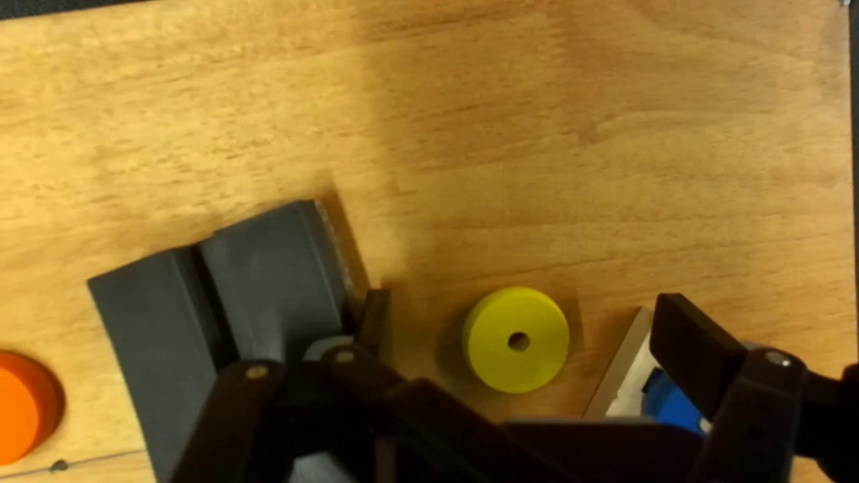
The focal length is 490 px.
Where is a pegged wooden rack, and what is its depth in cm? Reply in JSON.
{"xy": [629, 397], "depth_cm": 17.1}
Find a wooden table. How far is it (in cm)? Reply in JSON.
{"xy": [537, 134], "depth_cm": 16.9}
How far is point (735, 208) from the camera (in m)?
0.180
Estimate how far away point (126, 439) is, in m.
0.171
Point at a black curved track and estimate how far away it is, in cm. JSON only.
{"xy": [268, 288], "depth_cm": 14.5}
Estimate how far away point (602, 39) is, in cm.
16.6
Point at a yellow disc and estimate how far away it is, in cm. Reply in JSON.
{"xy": [515, 339], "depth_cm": 17.6}
